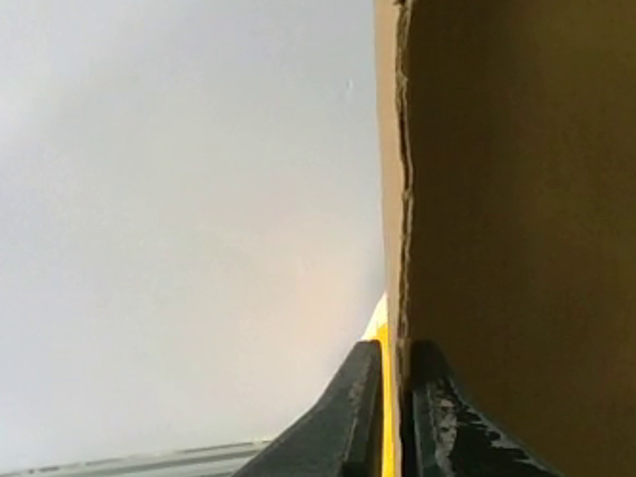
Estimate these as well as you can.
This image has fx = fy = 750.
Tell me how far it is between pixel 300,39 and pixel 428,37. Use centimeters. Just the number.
44.7
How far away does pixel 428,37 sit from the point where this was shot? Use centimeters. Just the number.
17.8
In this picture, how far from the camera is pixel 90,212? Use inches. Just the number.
26.4
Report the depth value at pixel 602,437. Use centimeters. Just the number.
19.3
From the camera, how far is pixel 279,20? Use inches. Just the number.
23.5
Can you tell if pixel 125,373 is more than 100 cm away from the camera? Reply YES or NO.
NO
